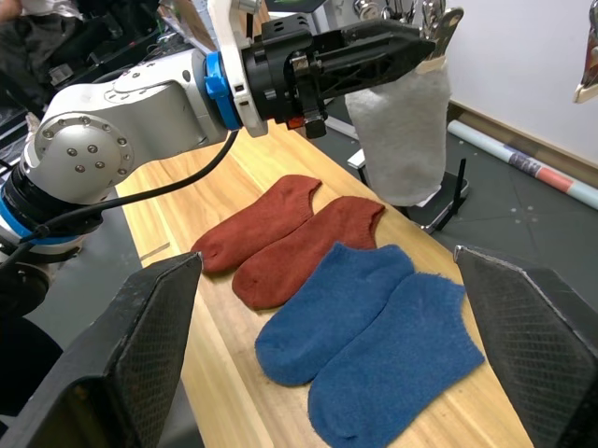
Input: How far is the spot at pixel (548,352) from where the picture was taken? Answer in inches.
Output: 2.6 inches
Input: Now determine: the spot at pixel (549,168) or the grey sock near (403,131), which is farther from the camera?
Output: The spot at pixel (549,168)
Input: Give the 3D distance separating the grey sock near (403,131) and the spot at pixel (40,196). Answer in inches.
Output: 11.0 inches
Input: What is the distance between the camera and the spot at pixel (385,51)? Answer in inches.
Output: 8.5 inches
